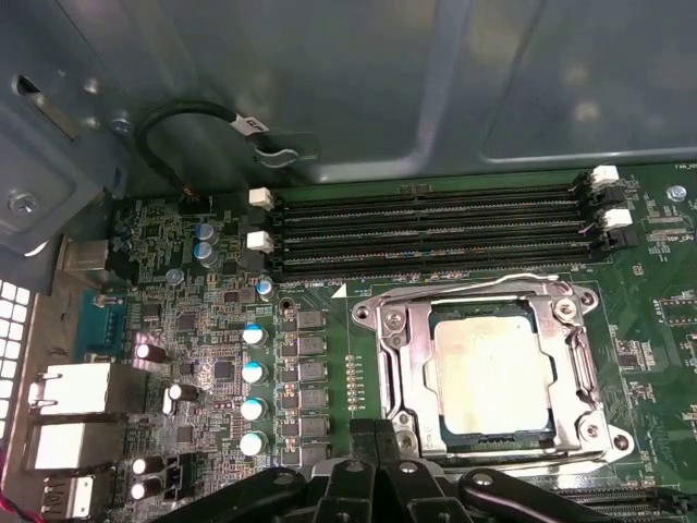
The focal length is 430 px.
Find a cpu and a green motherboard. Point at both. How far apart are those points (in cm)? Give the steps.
Cpu: at (489, 374), depth: about 16.4 cm
Green motherboard: at (317, 361), depth: about 17.4 cm
Gap in the image plane: about 6.6 cm
Depth gap = 17.4 - 16.4 = 1.0 cm
Straight-line distance = sqrt(gap in the image plane^2 + depth gap^2) = sqrt(6.6^2 + 1.0^2) = 6.7 cm
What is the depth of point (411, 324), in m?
0.173
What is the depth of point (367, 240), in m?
0.191
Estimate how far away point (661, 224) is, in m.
0.190
